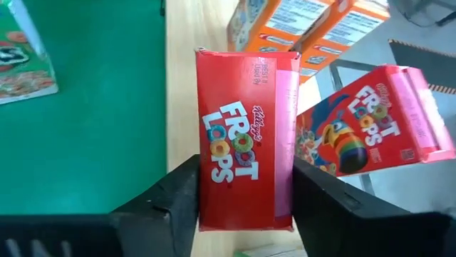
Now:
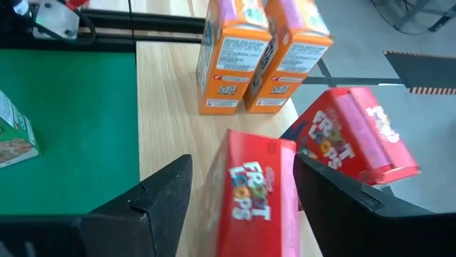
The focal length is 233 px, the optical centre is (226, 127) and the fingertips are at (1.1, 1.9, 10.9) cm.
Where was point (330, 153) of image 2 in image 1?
[370, 129]
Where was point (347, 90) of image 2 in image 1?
[403, 68]
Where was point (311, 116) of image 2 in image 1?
[355, 90]
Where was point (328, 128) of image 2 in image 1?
[373, 104]
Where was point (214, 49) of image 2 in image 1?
[267, 4]
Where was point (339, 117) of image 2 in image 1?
[390, 94]
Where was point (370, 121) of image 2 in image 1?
[421, 102]
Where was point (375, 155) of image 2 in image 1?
[422, 136]
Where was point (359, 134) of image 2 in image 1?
[409, 113]
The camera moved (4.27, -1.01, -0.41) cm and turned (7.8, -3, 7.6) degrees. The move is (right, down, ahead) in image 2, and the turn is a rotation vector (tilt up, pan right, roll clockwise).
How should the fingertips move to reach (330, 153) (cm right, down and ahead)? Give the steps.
Match in image 1: (370, 129)
Lens distortion: small
With the camera's turn undone = (370, 129) rotated by (-7.8, 3, -7.6) degrees = (389, 141)
Disparity in x = 389 - 330 = 59 px
Pixels from centre = 389 - 226 = 163 px
Depth = (focal length * move right - pixels from centre * move ahead) / disparity = (233 * 4.27 - 163 * (-0.41)) / 59 = (994.91 - (-66.83)) / 59 = 1061.74 / 59 = 18.0 cm
Right of the camera = (x - centre x) * depth / focal length = (330 - 226) * 18.0 / 233 = 8.0 cm
Down from the camera = (y - centre y) * depth / focal length = (153 - 127) * 18.0 / 233 = 2.0 cm
Offset = (right, down, depth) - fingertips = (8.0, 2.0, 18.0) - (1.1, 1.9, 10.9) = (6.9, 0.1, 7.1) cm
Between the fingers? no
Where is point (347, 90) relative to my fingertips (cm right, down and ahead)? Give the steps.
Match in image 1: (403, 68)
Lens distortion: small
With the camera's turn undone = (403, 68) rotated by (-7.8, 3, -7.6) degrees = (409, 75)
Disparity in x = 409 - 347 = 62 px
Pixels from centre = 409 - 226 = 183 px
Depth = (focal length * move right - pixels from centre * move ahead) / disparity = (233 * 4.27 - 183 * (-0.41)) / 62 = (994.91 - (-75.03)) / 62 = 1069.94 / 62 = 17.3 cm
Right of the camera = (x - centre x) * depth / focal length = (347 - 226) * 17.3 / 233 = 9.0 cm
Down from the camera = (y - centre y) * depth / focal length = (90 - 127) * 17.3 / 233 = -2.7 cm
Offset = (right, down, depth) - fingertips = (9.0, -2.7, 17.3) - (1.1, 1.9, 10.9) = (7.9, -4.6, 6.4) cm
Between the fingers? no
